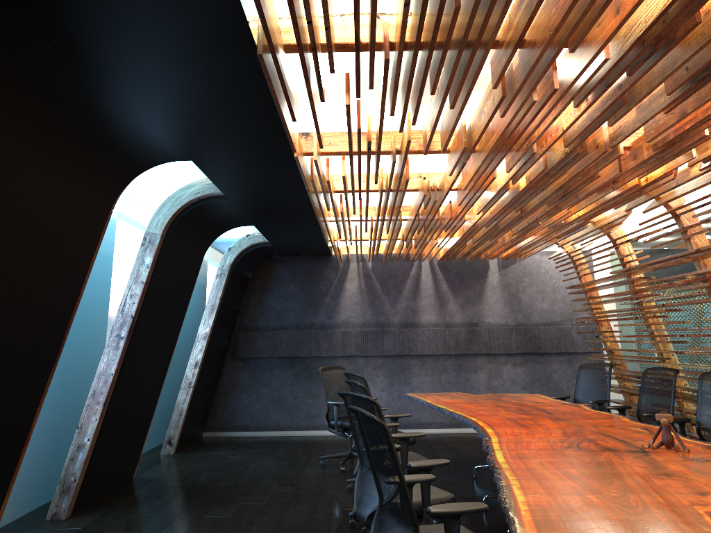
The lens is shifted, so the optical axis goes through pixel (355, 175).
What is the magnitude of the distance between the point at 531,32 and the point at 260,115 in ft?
6.11

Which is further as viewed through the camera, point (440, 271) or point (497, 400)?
point (440, 271)

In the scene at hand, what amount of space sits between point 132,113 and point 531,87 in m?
2.54

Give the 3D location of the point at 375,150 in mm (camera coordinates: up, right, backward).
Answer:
(193, 163, -4833)

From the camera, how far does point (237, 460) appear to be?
829 cm

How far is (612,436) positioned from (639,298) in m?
3.22

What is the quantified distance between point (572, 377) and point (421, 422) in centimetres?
274

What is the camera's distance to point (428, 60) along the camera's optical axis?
9.93 feet

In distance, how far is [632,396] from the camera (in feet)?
29.4

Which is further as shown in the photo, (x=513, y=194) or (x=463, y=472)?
(x=463, y=472)

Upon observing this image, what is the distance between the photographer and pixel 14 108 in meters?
3.40

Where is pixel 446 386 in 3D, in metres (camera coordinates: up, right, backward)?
(-3.67, 1.57, -10.58)

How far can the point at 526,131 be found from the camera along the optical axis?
14.0 feet

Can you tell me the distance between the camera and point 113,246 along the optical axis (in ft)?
26.3

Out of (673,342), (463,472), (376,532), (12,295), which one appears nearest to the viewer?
(376,532)

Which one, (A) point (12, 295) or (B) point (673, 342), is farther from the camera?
(B) point (673, 342)

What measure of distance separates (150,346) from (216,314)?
8.79 feet

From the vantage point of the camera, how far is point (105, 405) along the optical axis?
5.92m

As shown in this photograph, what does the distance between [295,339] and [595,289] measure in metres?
5.13

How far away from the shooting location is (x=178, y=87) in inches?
143

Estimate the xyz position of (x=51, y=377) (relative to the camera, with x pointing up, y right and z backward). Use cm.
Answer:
(-157, -236, -472)

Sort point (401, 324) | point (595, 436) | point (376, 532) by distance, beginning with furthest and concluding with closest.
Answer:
point (401, 324), point (595, 436), point (376, 532)

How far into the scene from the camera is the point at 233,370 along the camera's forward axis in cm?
1069
